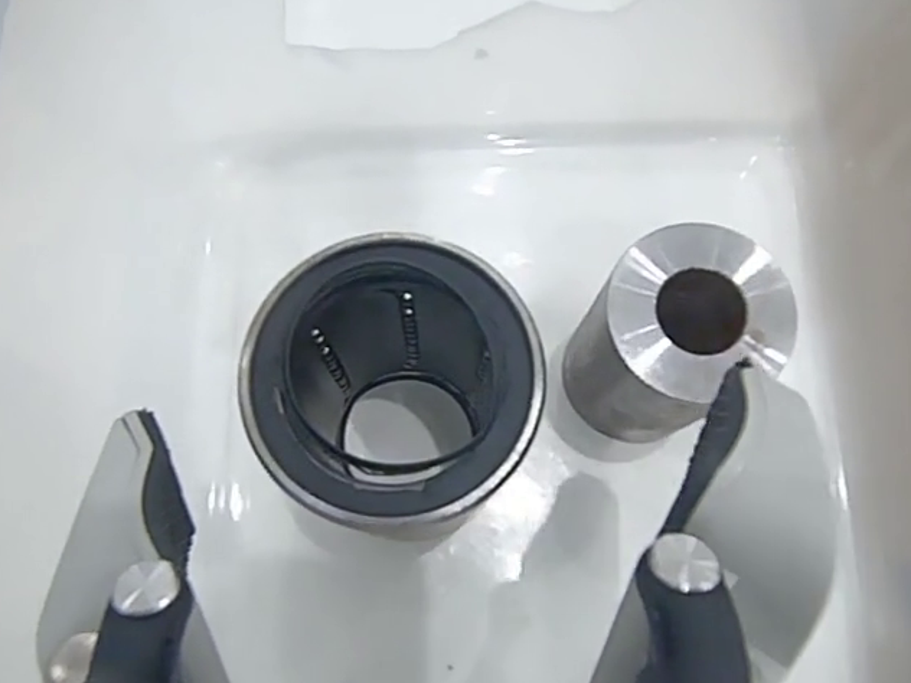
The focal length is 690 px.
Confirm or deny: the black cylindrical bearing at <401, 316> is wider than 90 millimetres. no
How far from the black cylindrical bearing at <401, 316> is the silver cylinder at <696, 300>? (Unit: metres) roughly 0.060 metres
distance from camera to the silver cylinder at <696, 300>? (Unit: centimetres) I'd say 13.8 centimetres.
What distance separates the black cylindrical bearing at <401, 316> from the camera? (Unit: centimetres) 13.5 centimetres.
